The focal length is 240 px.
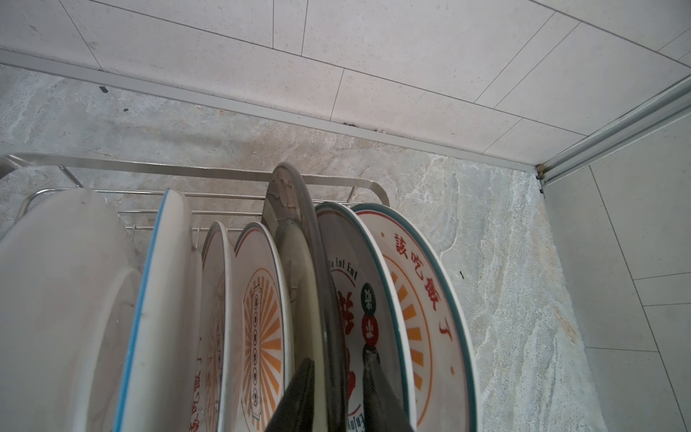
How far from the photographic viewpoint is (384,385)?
7.7 cm

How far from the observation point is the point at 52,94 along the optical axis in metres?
0.30

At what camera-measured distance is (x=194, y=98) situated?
350mm

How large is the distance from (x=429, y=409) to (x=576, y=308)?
51.2 centimetres

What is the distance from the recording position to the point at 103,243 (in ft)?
0.45

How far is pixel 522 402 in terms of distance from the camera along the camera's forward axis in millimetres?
323

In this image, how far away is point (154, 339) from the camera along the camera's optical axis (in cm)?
8.1

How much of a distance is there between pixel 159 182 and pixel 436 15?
14.80 inches

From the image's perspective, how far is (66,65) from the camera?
321 millimetres

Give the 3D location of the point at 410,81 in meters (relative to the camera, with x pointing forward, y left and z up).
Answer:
(0.353, -0.113, 0.206)

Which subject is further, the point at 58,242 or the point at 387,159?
the point at 387,159

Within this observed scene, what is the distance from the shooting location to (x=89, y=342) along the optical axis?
111 millimetres

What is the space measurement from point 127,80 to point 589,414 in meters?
0.78

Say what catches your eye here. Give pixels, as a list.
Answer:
- taller brown-rimmed plate (317, 243)

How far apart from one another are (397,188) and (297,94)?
8.22 inches

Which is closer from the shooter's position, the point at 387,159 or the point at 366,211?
the point at 366,211

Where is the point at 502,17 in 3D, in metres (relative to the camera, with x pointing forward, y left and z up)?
(0.279, -0.196, 0.232)

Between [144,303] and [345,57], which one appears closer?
[144,303]
